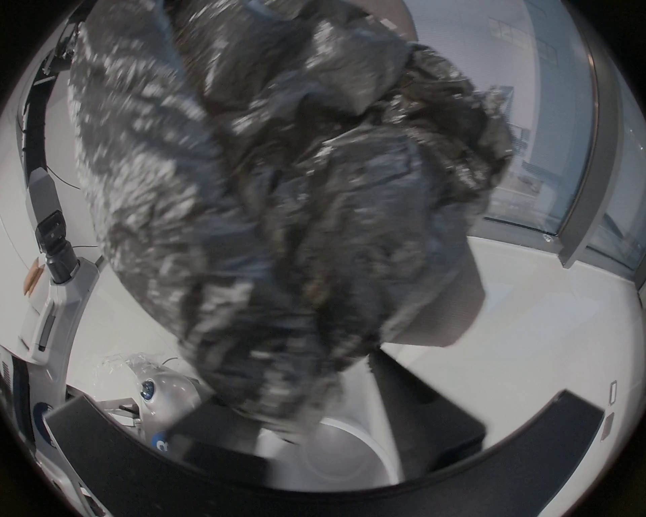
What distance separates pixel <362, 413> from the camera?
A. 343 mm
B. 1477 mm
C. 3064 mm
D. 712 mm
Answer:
A
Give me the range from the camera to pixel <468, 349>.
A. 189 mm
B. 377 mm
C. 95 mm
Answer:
B
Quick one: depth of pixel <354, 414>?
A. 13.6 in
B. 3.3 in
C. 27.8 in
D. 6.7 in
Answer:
A
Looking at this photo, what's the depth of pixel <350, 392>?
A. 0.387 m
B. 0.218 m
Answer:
A
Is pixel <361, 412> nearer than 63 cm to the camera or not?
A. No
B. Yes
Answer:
B
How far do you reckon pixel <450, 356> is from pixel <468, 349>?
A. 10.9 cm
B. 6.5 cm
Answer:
B
